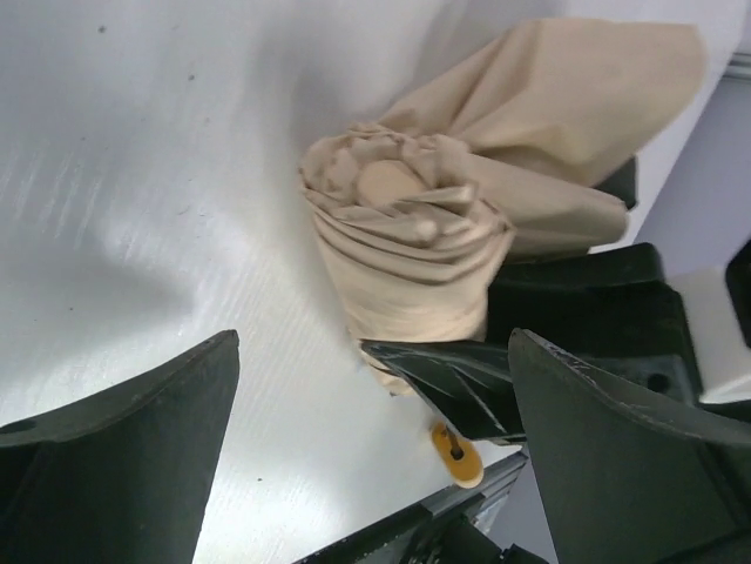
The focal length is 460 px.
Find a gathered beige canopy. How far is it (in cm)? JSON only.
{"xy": [473, 176], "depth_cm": 16.3}
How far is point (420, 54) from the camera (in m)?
0.188
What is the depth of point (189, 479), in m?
0.109
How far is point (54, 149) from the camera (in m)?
0.108
